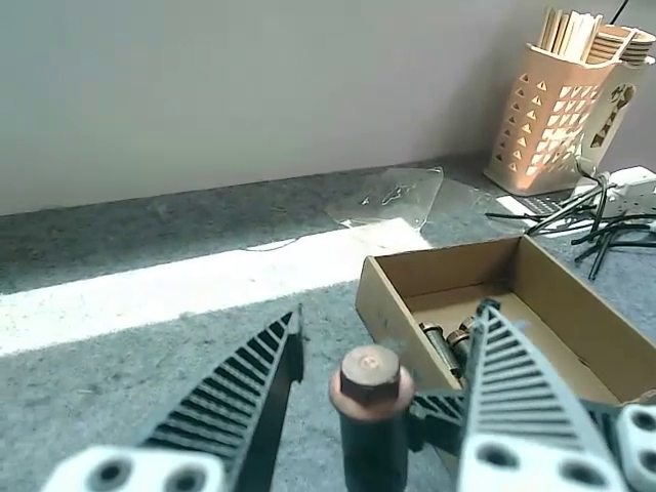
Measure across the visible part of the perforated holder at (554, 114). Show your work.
Actual span ≈ 15.4 cm
Edges: (523, 194), (570, 60)
Apparent span = √((570 - 523)² + (194 - 60)²) = 142 px
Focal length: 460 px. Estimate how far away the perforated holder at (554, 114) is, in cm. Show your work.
Distance from the camera = focal length · actual span / apparent span = 460 · 15.4 / 142 = 49.9 cm
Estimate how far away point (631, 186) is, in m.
0.518
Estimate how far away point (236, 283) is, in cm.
37.2
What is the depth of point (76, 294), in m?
0.340
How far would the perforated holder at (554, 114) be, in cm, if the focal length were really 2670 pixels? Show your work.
Distance from the camera = focal length · actual span / apparent span = 2670 · 15.4 / 142 = 289.6 cm
